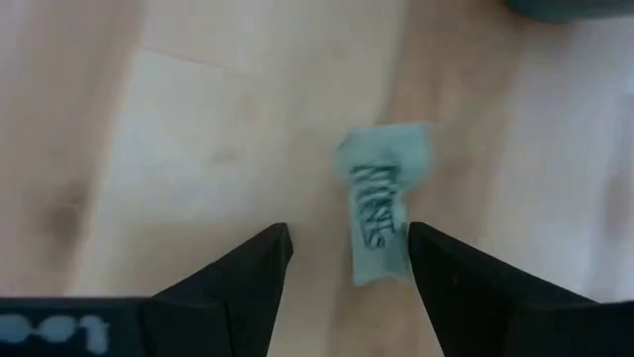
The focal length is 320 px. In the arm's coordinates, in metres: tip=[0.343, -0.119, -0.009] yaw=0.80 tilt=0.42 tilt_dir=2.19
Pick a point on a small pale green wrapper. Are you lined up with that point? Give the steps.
Small pale green wrapper: pixel (381, 202)
Going straight down, the gripper lands at: (349, 238)
Error right in the picture ~ 0.009 m
Error up in the picture ~ 0.013 m
Picture right, in the arm's axes = (cos(yaw), sin(yaw)) = (cos(0.80), sin(0.80)) = (0.697, 0.717)
Picture up, in the arm's axes = (-sin(yaw), cos(yaw)) = (-0.717, 0.697)
Move = error right * picture right + error up * picture up = 0.009 * (0.697, 0.717) + 0.013 * (-0.717, 0.697) = (-0.003, 0.016) m
Goal = tip + move = (0.343, -0.119) + (-0.003, 0.016) = (0.340, -0.103) m
Length of the move = sqrt((-0.003)**2 + 0.016**2) = 0.016 m
Lined up (within 0.02 m)? 0.016 < 0.02, so yes
